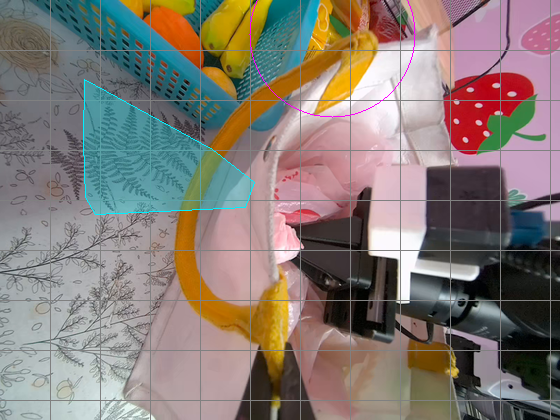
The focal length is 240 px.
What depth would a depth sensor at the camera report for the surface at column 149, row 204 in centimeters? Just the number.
25.2

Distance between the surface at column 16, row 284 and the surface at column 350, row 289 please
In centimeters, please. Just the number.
26.4

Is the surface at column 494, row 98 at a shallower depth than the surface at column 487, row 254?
nope

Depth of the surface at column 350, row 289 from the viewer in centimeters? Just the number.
16.2

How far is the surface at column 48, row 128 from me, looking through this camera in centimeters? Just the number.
21.2

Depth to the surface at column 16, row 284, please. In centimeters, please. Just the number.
18.3

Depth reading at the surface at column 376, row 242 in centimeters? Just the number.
10.4

